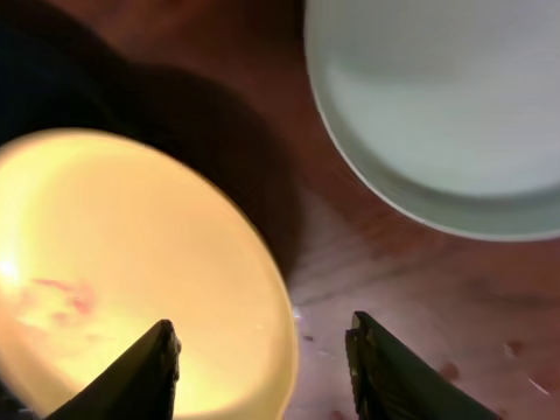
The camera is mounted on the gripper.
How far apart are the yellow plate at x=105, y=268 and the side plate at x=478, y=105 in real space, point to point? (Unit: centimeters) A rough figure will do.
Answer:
~20 cm
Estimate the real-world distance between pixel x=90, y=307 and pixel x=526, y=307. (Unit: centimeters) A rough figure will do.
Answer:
~24 cm
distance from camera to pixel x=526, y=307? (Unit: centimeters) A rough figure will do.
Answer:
~21 cm
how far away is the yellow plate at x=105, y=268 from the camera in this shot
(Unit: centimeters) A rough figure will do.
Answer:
~20 cm
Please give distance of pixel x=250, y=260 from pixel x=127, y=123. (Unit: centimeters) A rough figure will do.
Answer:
~9 cm
